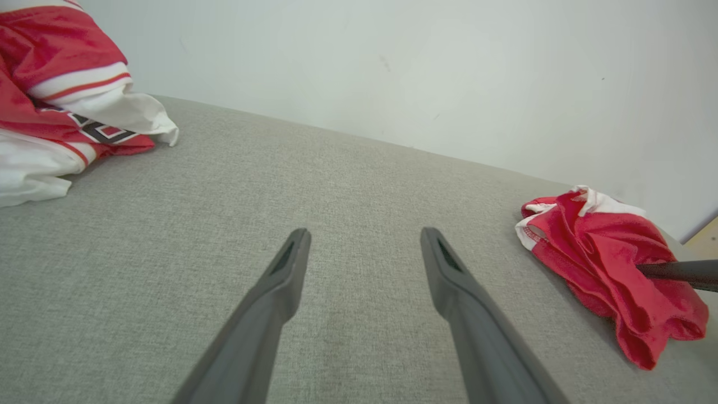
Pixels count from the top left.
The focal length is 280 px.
How far is the red garment @ (611, 269) from the cushion @ (61, 106) (cm)? No need to be exact.
=> 43 cm
How far is the spot at pixel (330, 375) from the spot at pixel (253, 25) (cm)? No need to be exact.
=> 62 cm
How far is the spot at pixel (316, 138) from the spot at pixel (634, 237) (cm)? No need to be exact.
=> 35 cm
How far is the spot at pixel (53, 188) from the spot at pixel (409, 252) (cm)? No need to be exact.
=> 26 cm
